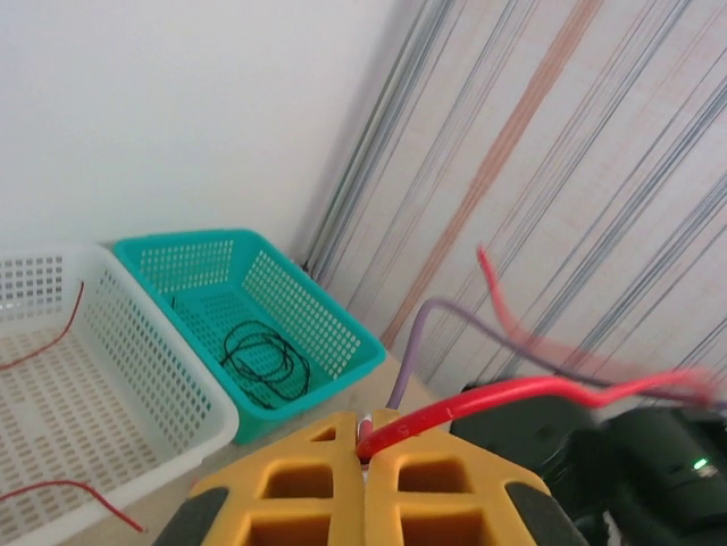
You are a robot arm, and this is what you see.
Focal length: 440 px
(1) So how far away from us is the point at 260,394 in this picture in cm? Answer in a sentence.
Solution: In camera coordinates, the point at 260,394 has a depth of 62.6 cm.
(2) So how far away from us is the point at 218,312 in this picture in cm? Answer in a sentence.
Solution: In camera coordinates, the point at 218,312 has a depth of 73.5 cm.
(3) So how far away from us is the point at 571,38 in this picture in cm? Answer in a sentence.
Solution: In camera coordinates, the point at 571,38 has a depth of 67.4 cm.
